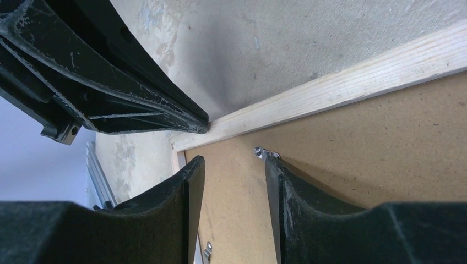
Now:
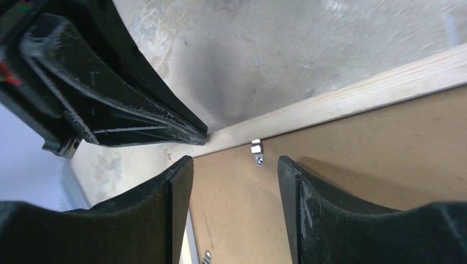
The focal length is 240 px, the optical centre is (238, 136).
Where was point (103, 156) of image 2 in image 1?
[120, 144]
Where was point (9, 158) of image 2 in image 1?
[40, 145]
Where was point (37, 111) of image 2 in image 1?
[25, 98]
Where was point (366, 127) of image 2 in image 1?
[373, 115]
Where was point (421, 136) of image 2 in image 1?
[438, 126]
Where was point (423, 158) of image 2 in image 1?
[440, 153]
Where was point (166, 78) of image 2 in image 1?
[171, 65]
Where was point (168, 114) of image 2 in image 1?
[162, 100]
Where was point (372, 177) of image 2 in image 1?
[378, 174]
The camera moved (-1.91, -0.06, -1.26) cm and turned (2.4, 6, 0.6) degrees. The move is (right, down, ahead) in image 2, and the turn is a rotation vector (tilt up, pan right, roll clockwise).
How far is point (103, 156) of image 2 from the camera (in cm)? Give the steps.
In image 1: (120, 144)
Lens distortion: small
Without the rotation = (120, 144) rotated by (-2.4, -6, -0.6) degrees = (87, 156)
Disparity in x = 87 − 103 = -16 px
Pixels from centre = 87 − 238 = -151 px
Depth = (focal length × move right − pixels from centre × move ahead) / disparity = (240 × (-1.91) − (-151) × (-1.26)) / (-16) = (-458.4 − 190.26) / (-16) = -648.66 / (-16) = 40.5 cm
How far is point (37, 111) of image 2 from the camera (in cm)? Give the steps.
In image 1: (25, 98)
Lens distortion: small
Without the rotation = (25, 98) rotated by (-2.4, -6, -0.6) degrees = (-24, 107)
Disparity in x = -24 − 37 = -61 px
Pixels from centre = -24 − 238 = -262 px
Depth = (focal length × move right − pixels from centre × move ahead) / disparity = (240 × (-1.91) − (-262) × (-1.26)) / (-61) = (-458.4 − 330.12) / (-61) = -788.52 / (-61) = 12.9 cm
